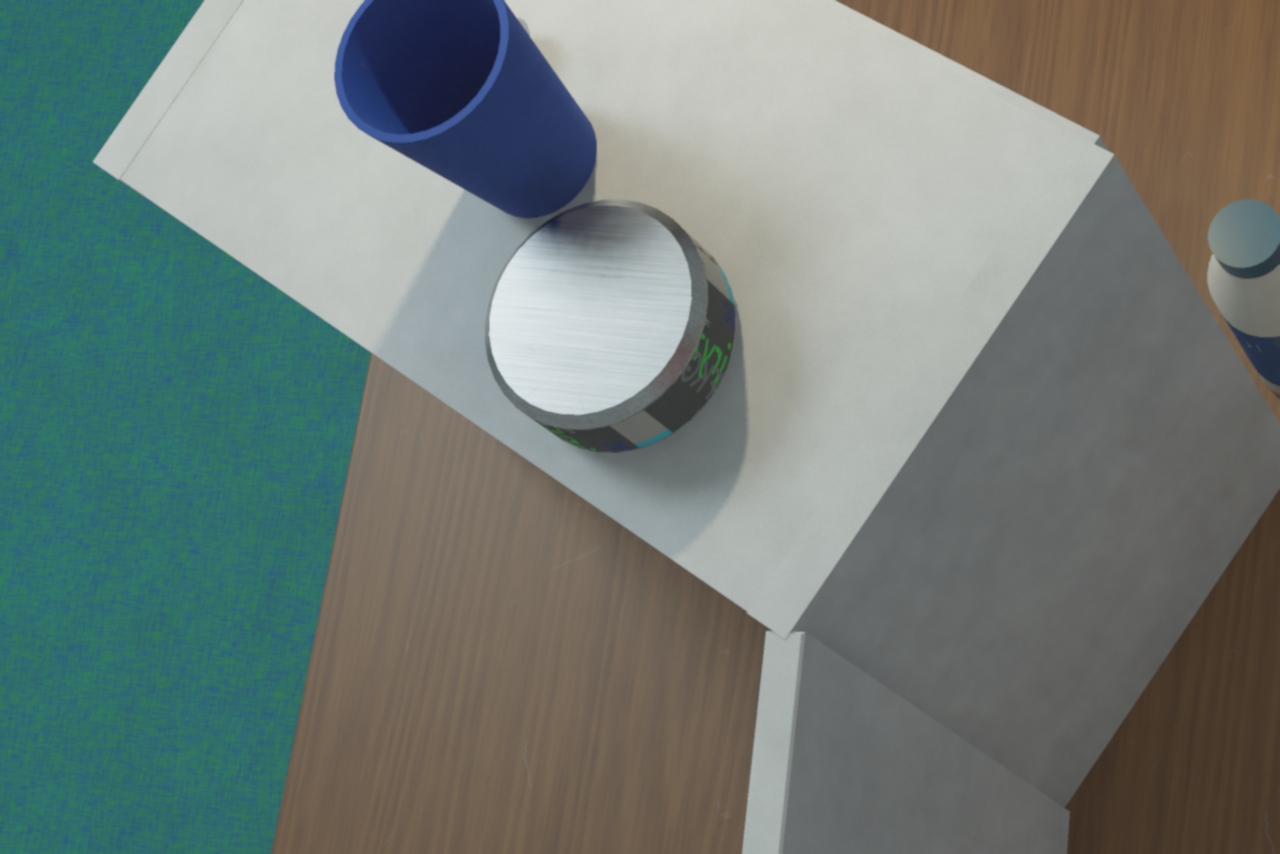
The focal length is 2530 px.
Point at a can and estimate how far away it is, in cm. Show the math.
Pixel: (610, 326)
Endpoints: (522, 243), (698, 412)
Size in pixels = √((698 - 522)² + (412 - 243)²) = 244 px
True size ≈ 8.7 cm
Distance from the camera = focal length · true size / size in pixels = 2530 · 8.7 / 244 = 90.2 cm
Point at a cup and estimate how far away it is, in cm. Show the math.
Pixel: (438, 73)
Endpoints: (350, 19), (595, 157)
Size in pixels = √((595 - 350)² + (157 - 19)²) = 281 px
True size ≈ 10.5 cm
Distance from the camera = focal length · true size / size in pixels = 2530 · 10.5 / 281 = 94.5 cm
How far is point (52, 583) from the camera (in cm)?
242.9
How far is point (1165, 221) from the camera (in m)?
1.204
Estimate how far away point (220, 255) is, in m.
2.470
